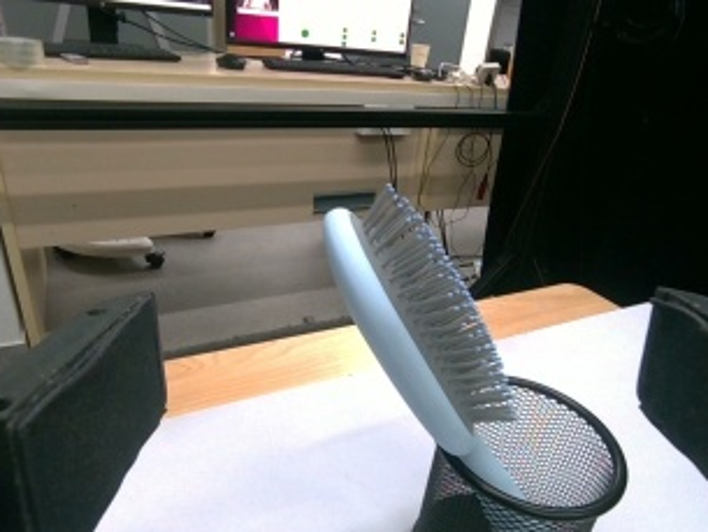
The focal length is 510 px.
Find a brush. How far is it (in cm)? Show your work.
Location: (398, 277)
Opposite edges: (390, 376), (482, 321)
Size in pixels = sqrt((482 - 390)^2 + (376 - 321)^2) = 107 px
Actual size ≈ 4.0 cm
Distance = focal length * actual size / size in pixels = 510 * 4.0 / 107 = 19.1 cm
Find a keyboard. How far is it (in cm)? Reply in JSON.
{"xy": [124, 52], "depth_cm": 135.2}
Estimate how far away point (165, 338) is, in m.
1.485
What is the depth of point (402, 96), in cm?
144.6
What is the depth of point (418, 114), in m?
1.183
